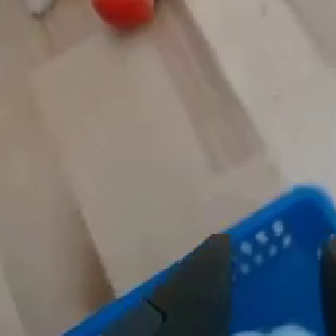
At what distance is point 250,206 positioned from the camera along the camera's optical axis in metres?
0.23

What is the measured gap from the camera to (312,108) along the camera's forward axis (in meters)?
0.23

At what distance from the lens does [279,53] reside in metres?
0.25

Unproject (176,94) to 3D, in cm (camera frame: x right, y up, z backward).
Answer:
(0.5, 3.6, -25.7)

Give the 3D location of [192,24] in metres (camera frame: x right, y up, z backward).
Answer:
(0.013, 0.073, -0.263)

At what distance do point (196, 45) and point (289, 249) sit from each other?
0.377 feet

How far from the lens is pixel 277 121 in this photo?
0.24 m

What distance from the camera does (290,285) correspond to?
0.22 m

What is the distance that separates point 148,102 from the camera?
0.854 feet

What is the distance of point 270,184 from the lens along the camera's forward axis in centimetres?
23.3

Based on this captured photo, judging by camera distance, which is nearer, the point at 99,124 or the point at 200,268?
the point at 200,268

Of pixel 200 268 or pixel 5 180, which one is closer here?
pixel 200 268

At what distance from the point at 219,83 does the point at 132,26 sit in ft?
0.18

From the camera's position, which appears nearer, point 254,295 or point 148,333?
point 148,333

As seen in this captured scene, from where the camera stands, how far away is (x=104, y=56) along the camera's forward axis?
0.898 feet

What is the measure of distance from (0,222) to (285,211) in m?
0.16

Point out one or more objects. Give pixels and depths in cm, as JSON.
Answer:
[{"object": "blue basket", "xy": [270, 236], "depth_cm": 18.7}]

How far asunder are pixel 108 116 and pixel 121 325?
0.20 m
